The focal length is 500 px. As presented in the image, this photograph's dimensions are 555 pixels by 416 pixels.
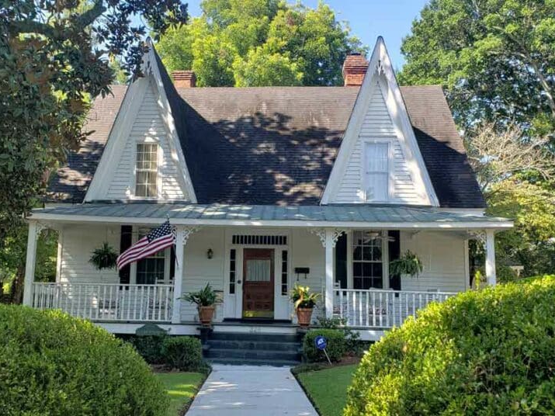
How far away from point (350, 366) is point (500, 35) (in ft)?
77.4

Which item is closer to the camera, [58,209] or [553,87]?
[58,209]

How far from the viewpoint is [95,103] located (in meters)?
17.2

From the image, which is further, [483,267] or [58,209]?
[483,267]

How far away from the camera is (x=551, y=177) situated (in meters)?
24.7

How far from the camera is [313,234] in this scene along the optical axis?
45.0 ft

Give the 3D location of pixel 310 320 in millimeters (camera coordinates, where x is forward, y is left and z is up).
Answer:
(11706, -753, -2615)

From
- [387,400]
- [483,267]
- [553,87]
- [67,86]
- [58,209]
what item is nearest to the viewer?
[387,400]

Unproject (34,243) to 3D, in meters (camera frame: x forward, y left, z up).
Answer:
(11.96, 5.93, -0.86)

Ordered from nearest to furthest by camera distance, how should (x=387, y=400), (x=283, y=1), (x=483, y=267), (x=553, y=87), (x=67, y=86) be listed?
1. (x=387, y=400)
2. (x=67, y=86)
3. (x=483, y=267)
4. (x=553, y=87)
5. (x=283, y=1)

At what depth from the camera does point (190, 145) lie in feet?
48.7

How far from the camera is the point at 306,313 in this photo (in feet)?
38.1

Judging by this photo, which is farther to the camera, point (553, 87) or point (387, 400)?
point (553, 87)

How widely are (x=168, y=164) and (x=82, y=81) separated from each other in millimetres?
4481

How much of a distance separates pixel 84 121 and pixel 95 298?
621 cm

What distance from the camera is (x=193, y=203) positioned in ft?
45.0

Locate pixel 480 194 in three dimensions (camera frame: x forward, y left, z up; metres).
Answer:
(14.14, -5.62, 0.38)

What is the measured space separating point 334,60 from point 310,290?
1065 inches

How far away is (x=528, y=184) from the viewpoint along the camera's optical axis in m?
20.3

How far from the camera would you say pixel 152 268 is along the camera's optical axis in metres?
13.8

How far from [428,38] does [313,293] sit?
77.4 ft

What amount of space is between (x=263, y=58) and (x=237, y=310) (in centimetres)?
1972

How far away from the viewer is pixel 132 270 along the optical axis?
13.5 meters
